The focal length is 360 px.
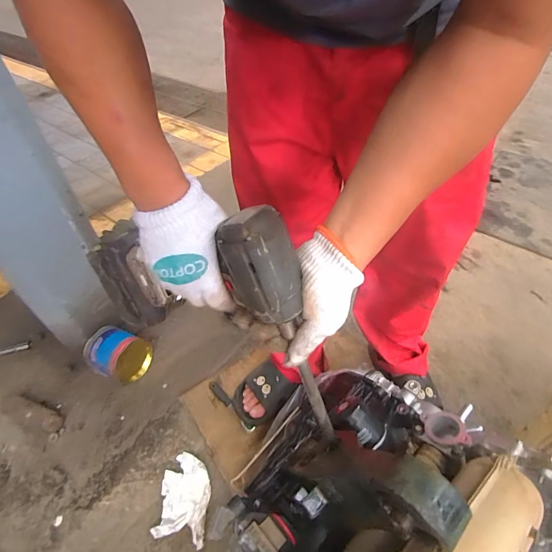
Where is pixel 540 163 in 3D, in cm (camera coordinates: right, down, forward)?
(110.6, -46.9, 150.0)

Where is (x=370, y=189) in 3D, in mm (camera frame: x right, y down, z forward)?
(90, -82, 338)

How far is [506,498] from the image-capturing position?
39.7 centimetres

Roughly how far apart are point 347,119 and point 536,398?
82.7 cm

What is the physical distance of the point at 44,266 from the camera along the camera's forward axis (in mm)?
771

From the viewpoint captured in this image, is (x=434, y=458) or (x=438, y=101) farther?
(x=434, y=458)

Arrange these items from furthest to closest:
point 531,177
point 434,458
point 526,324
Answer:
point 531,177 > point 526,324 > point 434,458

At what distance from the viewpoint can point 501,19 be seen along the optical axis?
24.8 cm

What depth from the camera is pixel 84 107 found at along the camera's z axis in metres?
0.33

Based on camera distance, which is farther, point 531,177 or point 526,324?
point 531,177

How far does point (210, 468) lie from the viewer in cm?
79.2

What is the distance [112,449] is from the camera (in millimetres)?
806

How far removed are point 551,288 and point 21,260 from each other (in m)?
1.40

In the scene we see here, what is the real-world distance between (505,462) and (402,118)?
409 mm

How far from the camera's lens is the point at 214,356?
0.95m

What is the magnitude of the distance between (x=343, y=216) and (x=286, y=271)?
0.08 meters

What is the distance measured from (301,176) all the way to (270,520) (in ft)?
1.69

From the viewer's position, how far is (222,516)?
2.403 ft

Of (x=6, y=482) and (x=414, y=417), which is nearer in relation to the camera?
(x=414, y=417)

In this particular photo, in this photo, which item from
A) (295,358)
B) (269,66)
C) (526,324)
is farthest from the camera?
(526,324)

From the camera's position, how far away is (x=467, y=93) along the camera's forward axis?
0.28m

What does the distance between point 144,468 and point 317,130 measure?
76.7cm

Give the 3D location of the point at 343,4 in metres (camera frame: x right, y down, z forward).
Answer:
(0.055, -0.219, 0.289)
